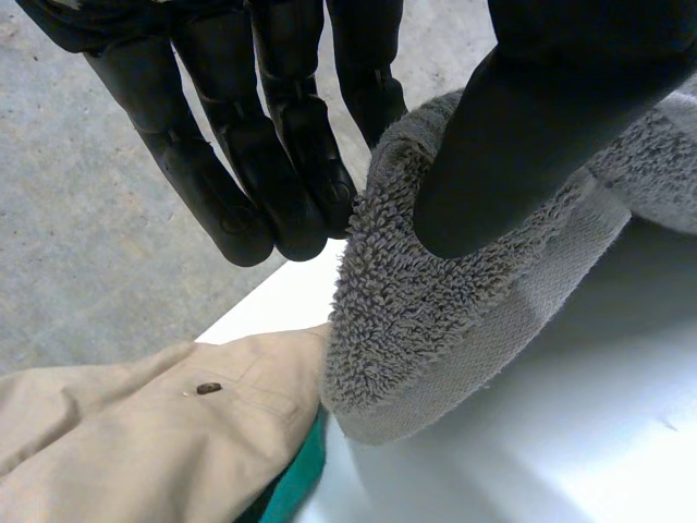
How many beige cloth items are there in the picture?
There is one beige cloth item.

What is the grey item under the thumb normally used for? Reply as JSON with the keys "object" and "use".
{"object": "towel", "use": "drying or wiping things"}

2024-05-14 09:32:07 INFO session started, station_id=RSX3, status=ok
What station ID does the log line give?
The station ID is RSX3.

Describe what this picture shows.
A black robotic hand is at a grey terry towel on a white surface, with beige and teal fabric beside it and a speckled grey floor below.

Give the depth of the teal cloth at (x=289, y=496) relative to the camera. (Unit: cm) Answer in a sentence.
The depth at the teal cloth at (x=289, y=496) is 22.0 centimeters.

